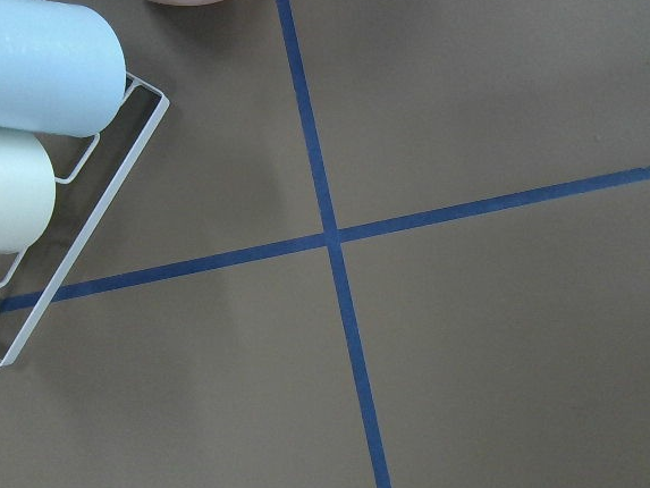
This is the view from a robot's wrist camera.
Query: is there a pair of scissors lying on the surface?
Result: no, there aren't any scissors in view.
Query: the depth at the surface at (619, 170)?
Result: 38.8cm
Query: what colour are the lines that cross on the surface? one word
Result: blue
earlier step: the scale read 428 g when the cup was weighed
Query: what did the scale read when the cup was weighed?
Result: it read 428 g.
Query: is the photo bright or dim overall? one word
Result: dim
